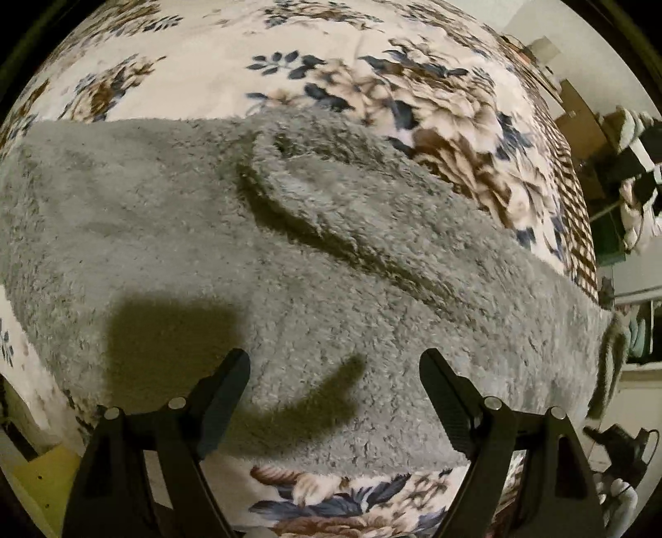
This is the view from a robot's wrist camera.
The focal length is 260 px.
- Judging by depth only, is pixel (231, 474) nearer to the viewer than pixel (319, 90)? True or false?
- true
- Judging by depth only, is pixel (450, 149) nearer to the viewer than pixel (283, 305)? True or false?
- false
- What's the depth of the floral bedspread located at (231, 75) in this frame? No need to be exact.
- 181mm
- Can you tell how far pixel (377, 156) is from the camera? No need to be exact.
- 172mm
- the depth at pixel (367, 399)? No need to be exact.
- 168mm
